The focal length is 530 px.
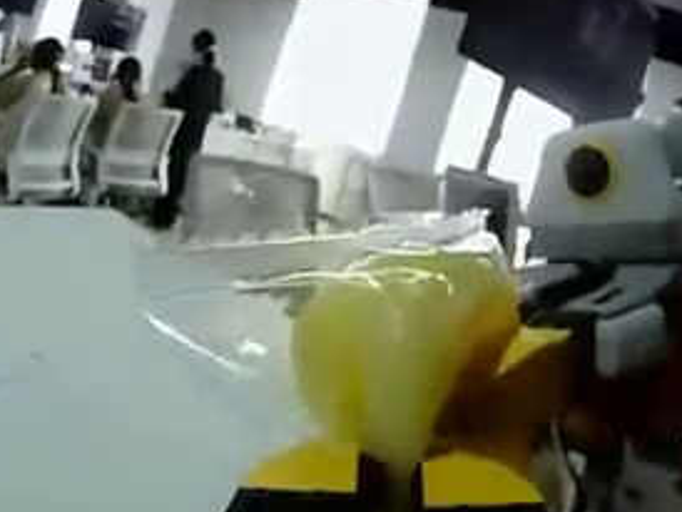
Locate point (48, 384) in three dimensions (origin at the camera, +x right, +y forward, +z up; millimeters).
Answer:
(-330, 517, -152)

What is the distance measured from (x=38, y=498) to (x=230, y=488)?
0.189 metres

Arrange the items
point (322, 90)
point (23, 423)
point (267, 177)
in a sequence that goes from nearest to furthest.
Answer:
point (23, 423)
point (267, 177)
point (322, 90)

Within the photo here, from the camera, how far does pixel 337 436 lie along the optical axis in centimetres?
12.0

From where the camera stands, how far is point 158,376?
0.620 m

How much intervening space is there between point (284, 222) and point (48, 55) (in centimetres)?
163.1

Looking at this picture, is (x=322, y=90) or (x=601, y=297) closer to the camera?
(x=601, y=297)

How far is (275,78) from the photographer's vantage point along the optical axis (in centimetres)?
500.4

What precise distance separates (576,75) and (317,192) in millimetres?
935

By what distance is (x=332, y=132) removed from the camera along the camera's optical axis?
15.794 ft

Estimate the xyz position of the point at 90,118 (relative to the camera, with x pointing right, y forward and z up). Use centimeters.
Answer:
(-128.2, 238.9, 65.5)

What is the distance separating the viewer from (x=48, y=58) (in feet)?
7.053

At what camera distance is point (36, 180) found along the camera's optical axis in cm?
225.1

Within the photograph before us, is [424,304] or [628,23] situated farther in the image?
[628,23]

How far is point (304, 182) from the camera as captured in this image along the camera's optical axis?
1596mm

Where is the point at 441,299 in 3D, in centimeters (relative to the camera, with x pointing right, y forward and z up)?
(2.5, 12.8, -1.1)

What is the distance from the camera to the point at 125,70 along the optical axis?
2770 millimetres

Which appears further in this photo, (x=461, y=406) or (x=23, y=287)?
(x=23, y=287)

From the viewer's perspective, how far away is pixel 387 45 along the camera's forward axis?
4.529 metres

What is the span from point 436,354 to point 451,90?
4528mm

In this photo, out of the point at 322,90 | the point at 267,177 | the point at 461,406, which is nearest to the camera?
the point at 461,406

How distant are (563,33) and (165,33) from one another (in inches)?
217.71

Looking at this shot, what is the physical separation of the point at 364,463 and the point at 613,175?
0.624 feet
